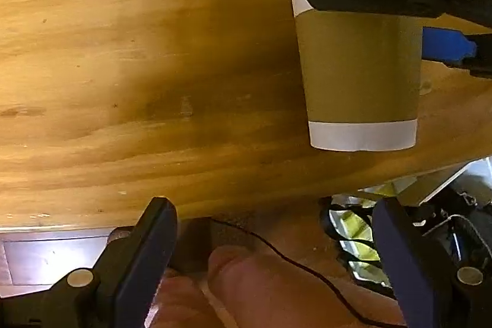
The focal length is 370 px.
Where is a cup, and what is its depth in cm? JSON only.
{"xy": [360, 63], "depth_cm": 14.4}
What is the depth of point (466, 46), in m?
0.177
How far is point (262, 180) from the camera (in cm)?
18.6
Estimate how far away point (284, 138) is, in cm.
19.3
